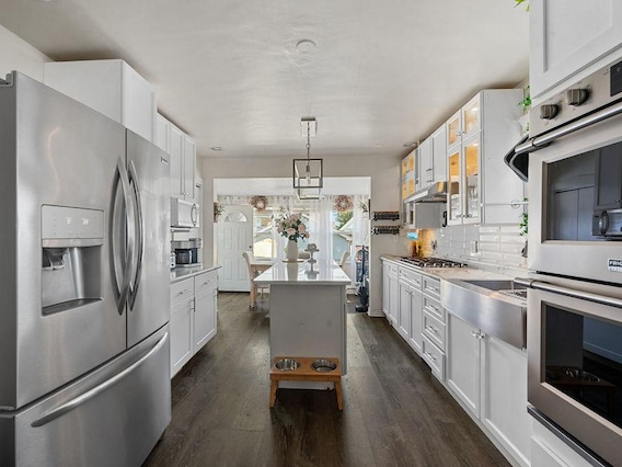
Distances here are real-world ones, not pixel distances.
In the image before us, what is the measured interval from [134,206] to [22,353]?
2.57ft

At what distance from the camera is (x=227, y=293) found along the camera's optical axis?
7.40 metres

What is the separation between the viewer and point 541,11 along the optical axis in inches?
43.4

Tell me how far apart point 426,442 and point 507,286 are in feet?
4.05

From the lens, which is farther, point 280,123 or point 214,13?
point 280,123

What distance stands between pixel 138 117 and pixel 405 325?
3.37m

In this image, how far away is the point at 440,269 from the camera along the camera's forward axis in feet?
10.8

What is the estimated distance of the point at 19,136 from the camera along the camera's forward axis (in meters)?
1.08

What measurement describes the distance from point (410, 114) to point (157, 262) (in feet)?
9.55

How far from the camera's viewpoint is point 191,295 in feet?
10.7

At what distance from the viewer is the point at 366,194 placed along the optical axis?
7631 mm

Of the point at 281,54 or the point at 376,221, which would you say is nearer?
the point at 281,54

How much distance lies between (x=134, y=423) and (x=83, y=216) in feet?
3.45

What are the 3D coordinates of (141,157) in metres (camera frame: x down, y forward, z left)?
(-0.41, 1.78, 0.90)

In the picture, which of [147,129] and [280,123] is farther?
[280,123]

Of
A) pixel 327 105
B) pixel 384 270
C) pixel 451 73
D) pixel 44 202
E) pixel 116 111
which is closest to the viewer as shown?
pixel 44 202

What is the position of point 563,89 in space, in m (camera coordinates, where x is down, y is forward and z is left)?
(-0.43, 1.04, -0.76)

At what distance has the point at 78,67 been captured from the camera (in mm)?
2246

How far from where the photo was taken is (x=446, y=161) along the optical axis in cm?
352

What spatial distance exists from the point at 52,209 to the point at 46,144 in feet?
0.76

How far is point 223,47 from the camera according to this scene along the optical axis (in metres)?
2.24

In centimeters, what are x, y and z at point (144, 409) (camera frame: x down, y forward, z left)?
(92, 175, 88)

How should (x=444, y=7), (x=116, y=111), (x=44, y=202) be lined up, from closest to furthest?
(x=44, y=202)
(x=444, y=7)
(x=116, y=111)
